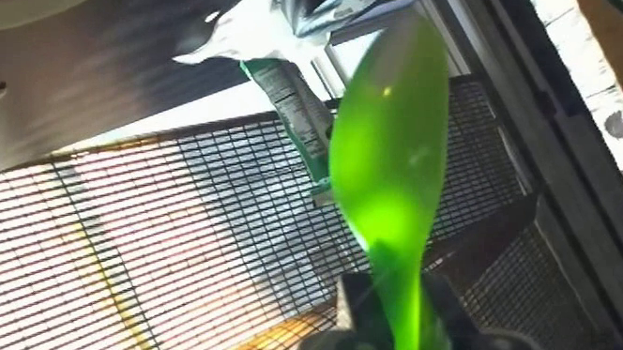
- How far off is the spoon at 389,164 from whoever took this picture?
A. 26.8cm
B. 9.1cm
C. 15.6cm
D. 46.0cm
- C. 15.6cm
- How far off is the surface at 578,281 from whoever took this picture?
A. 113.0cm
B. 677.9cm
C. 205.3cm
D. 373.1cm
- C. 205.3cm
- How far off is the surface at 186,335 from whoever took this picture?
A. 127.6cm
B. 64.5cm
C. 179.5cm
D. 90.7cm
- A. 127.6cm
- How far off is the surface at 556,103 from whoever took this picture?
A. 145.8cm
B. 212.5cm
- B. 212.5cm
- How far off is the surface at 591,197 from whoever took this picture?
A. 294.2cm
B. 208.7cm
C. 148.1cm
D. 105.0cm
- B. 208.7cm
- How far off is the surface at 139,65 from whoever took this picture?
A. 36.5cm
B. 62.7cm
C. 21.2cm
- B. 62.7cm
